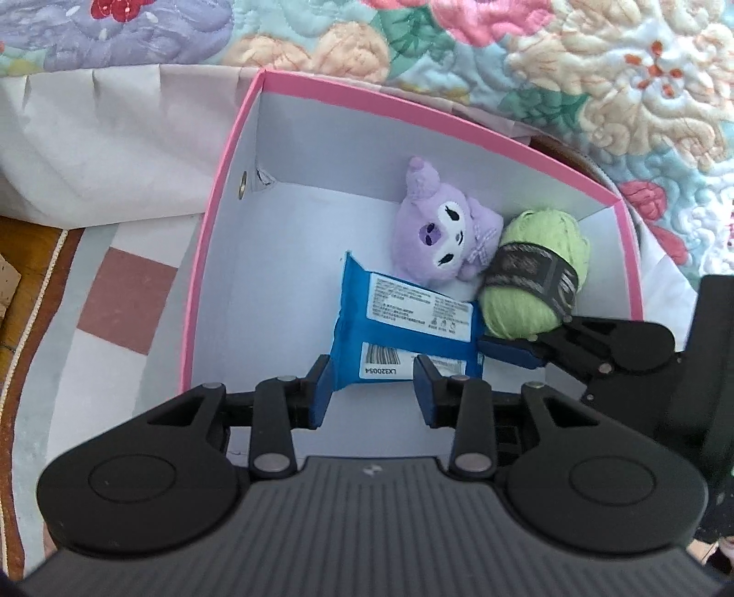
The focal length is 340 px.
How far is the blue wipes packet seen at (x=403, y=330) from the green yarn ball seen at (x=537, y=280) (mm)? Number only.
100

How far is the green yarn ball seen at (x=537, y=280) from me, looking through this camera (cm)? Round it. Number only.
22

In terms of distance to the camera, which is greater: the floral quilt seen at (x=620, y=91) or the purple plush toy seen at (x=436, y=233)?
purple plush toy

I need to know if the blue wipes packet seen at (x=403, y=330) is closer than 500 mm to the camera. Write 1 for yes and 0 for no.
1

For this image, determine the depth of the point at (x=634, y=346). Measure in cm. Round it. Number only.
15

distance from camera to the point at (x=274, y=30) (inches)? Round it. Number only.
6

